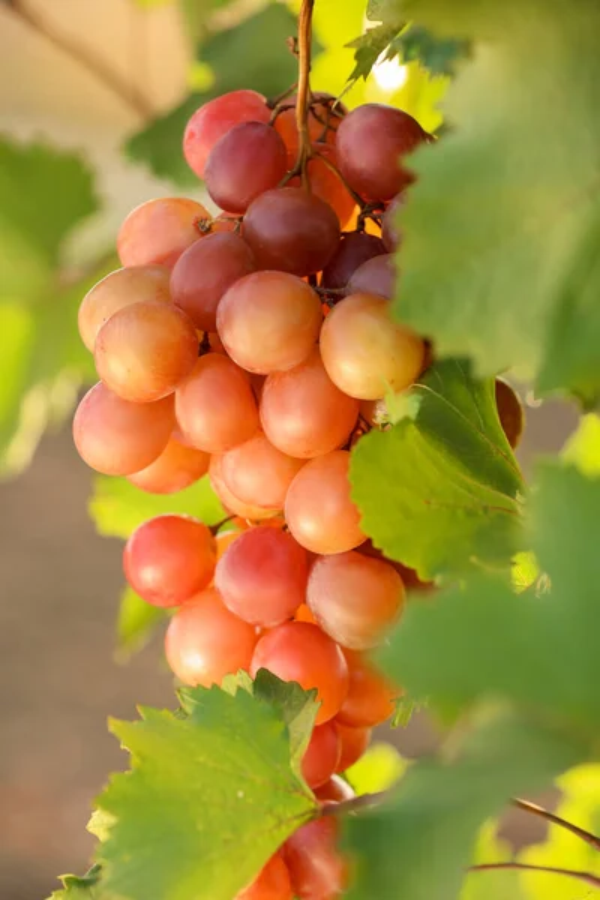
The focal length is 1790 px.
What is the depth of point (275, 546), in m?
0.443
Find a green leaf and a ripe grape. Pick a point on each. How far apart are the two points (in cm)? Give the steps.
Green leaf: pixel (441, 479), depth ≈ 39.5 cm
Ripe grape: pixel (306, 410), depth ≈ 41.2 cm
Difference in the image plane ≈ 3.4 cm
Depth difference = 41.2 − 39.5 = 1.7 cm
Total distance = √(difference in the image plane² + depth difference²) = √(3.4² + 1.7²) = 3.8 cm
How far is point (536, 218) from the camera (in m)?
0.325
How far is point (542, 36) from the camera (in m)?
0.323
